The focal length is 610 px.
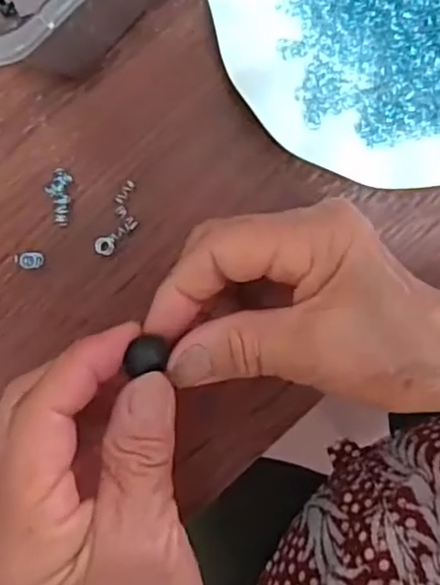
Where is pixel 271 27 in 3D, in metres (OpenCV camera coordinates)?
(0.027, -0.137, 0.297)

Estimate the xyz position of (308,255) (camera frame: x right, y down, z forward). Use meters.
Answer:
(0.030, -0.014, 0.201)

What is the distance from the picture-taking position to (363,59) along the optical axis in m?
0.30

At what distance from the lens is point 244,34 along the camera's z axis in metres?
0.29

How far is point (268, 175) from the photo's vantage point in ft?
1.03

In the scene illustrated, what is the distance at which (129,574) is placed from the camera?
19.7 centimetres

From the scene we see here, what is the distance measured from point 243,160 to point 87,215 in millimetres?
86

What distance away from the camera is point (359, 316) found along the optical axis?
0.658 feet

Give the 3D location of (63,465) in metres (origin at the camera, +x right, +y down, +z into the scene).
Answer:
(-0.048, 0.052, 0.200)

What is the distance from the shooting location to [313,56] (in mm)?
301

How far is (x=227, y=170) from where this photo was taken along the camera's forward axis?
0.32 meters

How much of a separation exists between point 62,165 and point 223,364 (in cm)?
15.4

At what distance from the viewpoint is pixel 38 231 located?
31.7 cm

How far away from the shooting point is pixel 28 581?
7.35 inches

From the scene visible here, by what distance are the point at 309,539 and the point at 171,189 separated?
219 mm

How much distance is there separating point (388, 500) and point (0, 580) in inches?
8.80
